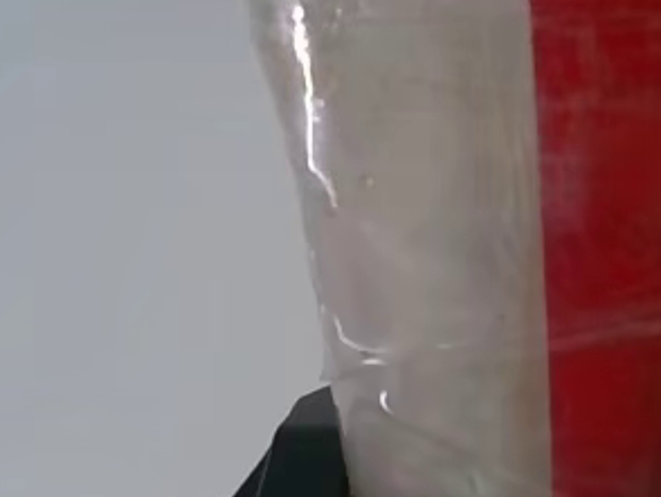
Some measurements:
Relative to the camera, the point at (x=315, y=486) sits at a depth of 7.2 centimeters.
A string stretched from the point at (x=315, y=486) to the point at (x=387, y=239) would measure 2.2 centimeters.
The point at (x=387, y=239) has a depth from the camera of 6.4 centimeters.
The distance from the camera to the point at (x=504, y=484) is 6.3 centimeters.
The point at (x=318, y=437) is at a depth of 7.7 centimeters.
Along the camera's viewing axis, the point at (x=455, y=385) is 6.3 centimeters out.
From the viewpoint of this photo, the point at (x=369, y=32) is 6.2 centimeters away.
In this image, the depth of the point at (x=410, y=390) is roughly 6.4 centimeters.
